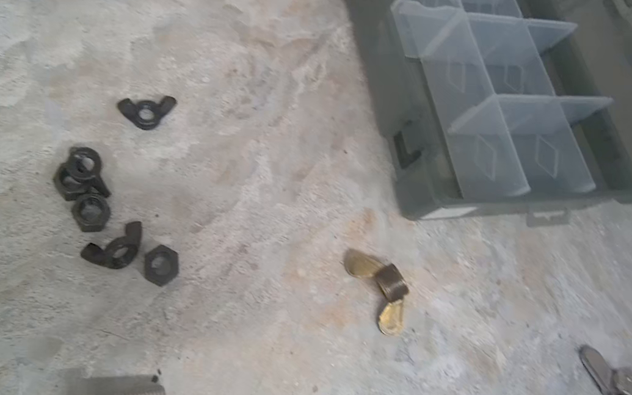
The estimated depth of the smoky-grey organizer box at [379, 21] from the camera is 35 centimeters.
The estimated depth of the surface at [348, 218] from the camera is 31 centimeters.
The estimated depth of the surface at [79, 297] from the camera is 22 centimeters.
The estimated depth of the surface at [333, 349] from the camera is 27 centimeters.
